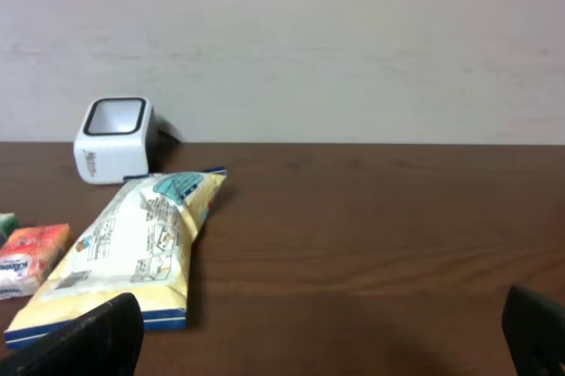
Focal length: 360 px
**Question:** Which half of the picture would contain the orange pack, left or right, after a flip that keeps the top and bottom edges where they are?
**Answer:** Right

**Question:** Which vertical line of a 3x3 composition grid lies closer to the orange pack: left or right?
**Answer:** Left

